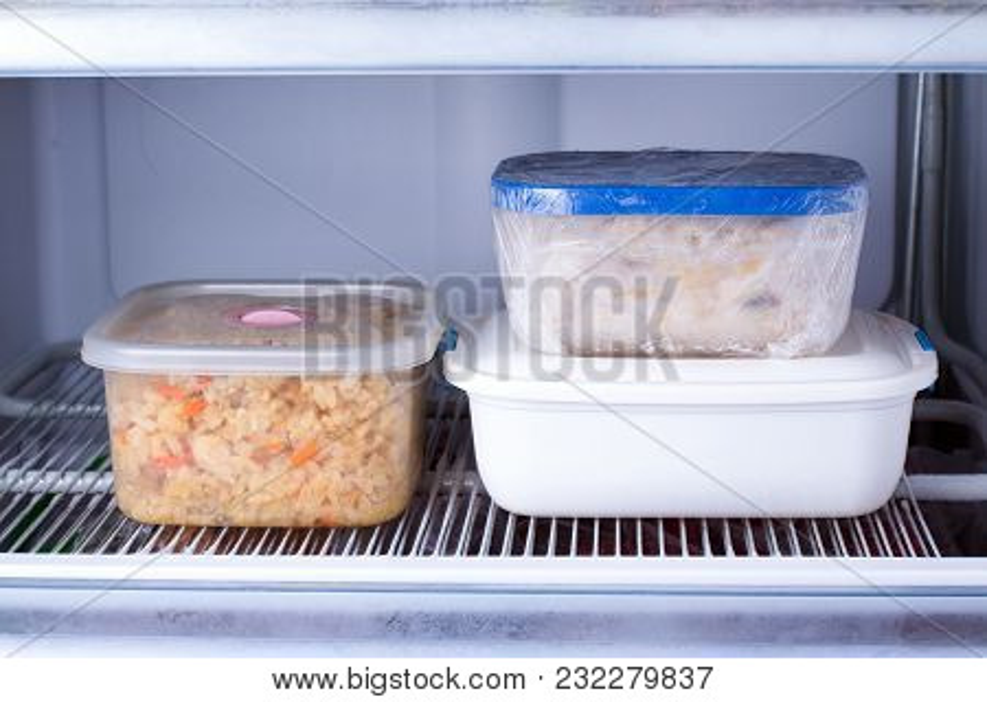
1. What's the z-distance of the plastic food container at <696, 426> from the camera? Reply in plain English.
Close to 112 centimeters.
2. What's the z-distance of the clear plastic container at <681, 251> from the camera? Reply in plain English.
Close to 111 centimeters.
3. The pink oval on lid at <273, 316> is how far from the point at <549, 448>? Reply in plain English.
Best guess: 16 centimeters.
